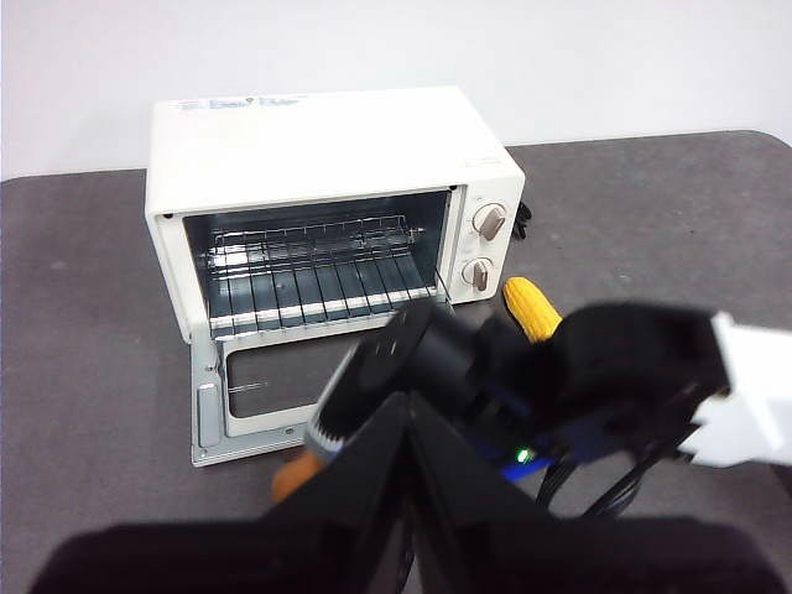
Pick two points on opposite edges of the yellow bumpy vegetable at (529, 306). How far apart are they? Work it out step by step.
Real size ≈ 4.3 cm
Edges: (516, 317), (545, 296)
Apparent size = √((545 - 516)² + (317 - 296)²) = 36 px
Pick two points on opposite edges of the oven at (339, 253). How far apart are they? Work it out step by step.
Real size ≈ 35.0 cm
Edges: (168, 286), (512, 221)
Apparent size = √((512 - 168)² + (286 - 221)²) = 350 px
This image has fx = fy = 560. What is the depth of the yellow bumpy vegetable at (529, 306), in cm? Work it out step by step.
Distance from the camera = focal length · real size / apparent size = 560 · 4.3 / 36 = 66.9 cm
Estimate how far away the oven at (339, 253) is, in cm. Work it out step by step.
Distance from the camera = focal length · real size / apparent size = 560 · 35.0 / 350 = 56.0 cm
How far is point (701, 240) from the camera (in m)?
0.84
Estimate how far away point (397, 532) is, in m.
0.11
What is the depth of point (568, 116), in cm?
100.3
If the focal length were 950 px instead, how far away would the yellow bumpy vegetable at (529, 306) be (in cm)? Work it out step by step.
Distance from the camera = focal length · real size / apparent size = 950 · 4.3 / 36 = 113.5 cm
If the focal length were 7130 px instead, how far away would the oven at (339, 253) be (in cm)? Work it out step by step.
Distance from the camera = focal length · real size / apparent size = 7130 · 35.0 / 350 = 713.0 cm
